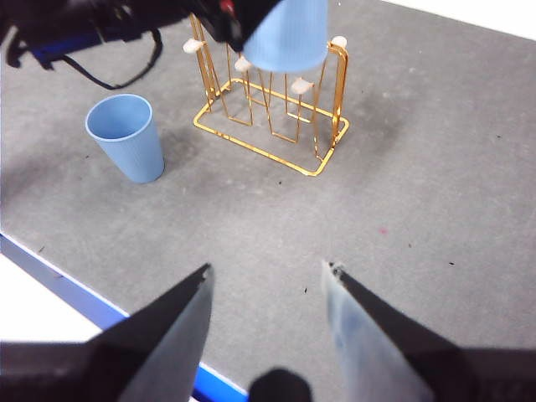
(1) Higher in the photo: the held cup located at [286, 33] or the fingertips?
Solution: the held cup located at [286, 33]
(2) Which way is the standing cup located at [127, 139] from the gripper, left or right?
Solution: left
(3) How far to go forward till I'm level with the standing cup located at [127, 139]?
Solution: 34.9 centimeters
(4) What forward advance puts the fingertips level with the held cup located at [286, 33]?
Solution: 22.0 centimeters
